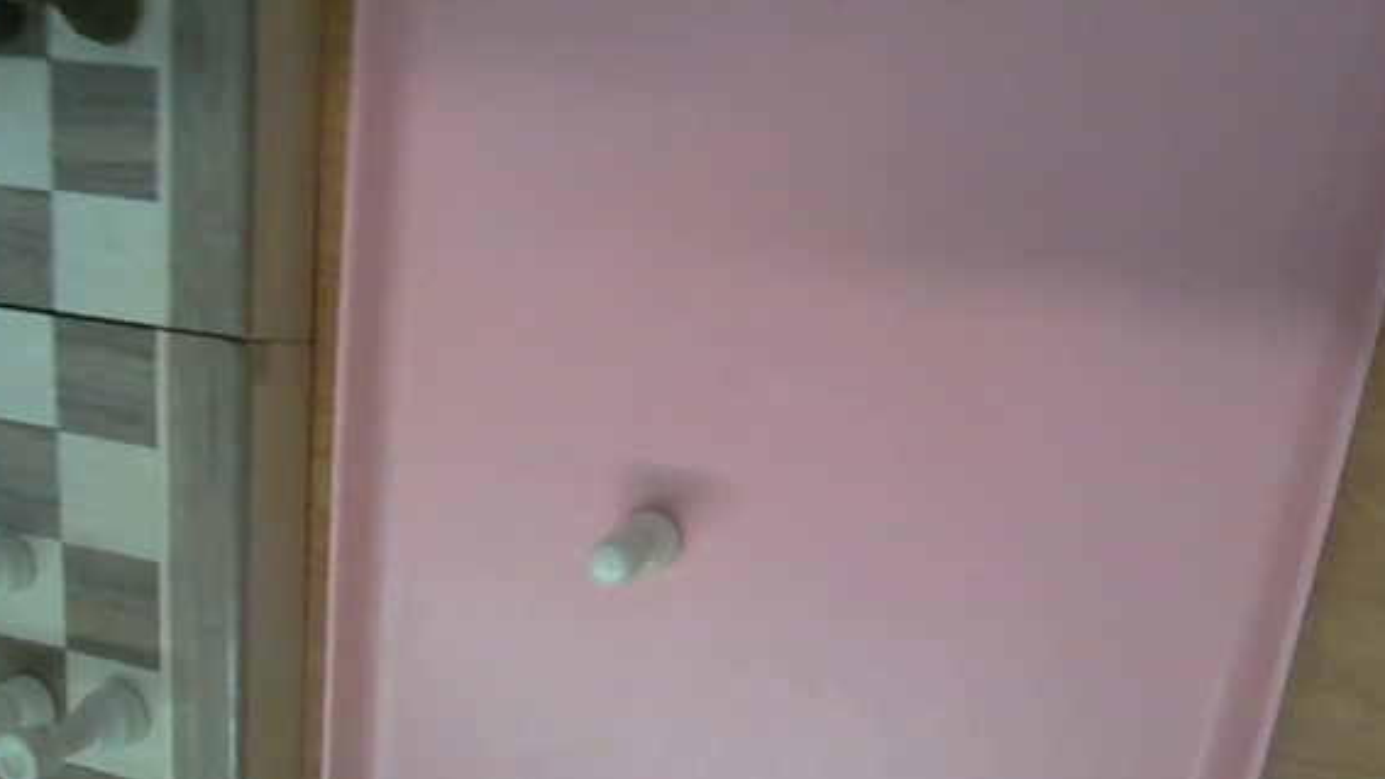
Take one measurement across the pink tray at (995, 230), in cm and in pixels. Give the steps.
Physical size ≈ 22.6 cm
Edges: (334, 480), (1324, 527)
Size in the image = √((1324 − 334)² + (527 − 480)²) = 991 px
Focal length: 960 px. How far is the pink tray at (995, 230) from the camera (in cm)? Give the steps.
Distance from the camera = focal length × physical size / size in the image = 960 × 22.6 / 991 = 21.9 cm
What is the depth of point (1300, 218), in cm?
18.7
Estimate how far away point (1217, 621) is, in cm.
20.4
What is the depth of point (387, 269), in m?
0.23
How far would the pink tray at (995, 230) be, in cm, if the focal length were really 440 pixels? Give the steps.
Distance from the camera = focal length × physical size / size in the image = 440 × 22.6 / 991 = 10.0 cm
